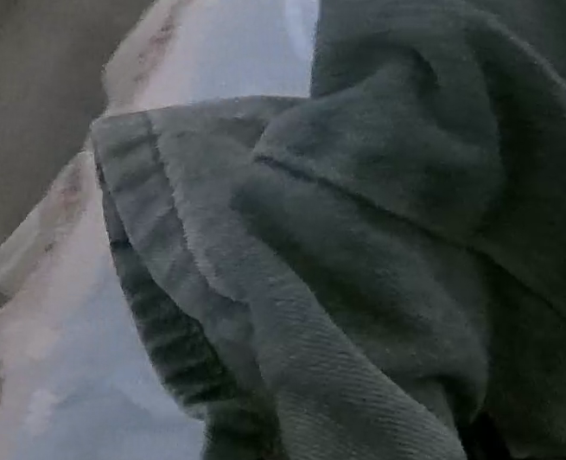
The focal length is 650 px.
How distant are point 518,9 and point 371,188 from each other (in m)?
0.053

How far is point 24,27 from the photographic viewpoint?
0.993 metres

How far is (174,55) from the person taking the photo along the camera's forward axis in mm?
446

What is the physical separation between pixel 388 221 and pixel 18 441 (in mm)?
297

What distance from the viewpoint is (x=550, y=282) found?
0.118 metres

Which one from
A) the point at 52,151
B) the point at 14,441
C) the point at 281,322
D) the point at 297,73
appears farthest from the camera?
the point at 52,151

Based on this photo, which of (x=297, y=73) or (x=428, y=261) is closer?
(x=428, y=261)

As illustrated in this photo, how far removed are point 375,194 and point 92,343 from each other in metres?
0.272

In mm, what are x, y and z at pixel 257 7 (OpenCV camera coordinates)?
(-25, -171, 478)

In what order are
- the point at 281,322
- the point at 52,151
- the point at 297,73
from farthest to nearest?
1. the point at 52,151
2. the point at 297,73
3. the point at 281,322

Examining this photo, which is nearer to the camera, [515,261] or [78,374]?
[515,261]

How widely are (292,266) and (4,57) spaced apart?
1.013m

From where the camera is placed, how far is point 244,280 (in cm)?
10.9

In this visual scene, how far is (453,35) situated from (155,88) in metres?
0.346

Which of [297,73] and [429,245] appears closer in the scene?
[429,245]

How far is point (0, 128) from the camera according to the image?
3.036 feet

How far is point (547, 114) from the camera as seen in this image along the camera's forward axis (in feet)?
0.361

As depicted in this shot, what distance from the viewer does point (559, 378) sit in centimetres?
12.2

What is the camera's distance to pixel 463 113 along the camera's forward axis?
0.368 feet

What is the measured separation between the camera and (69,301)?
367mm

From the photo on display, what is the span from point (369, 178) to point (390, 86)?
0.70 inches

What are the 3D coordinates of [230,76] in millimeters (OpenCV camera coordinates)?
(-39, -107, 444)

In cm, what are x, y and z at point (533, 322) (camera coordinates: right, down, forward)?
(5.0, 1.8, 12.2)
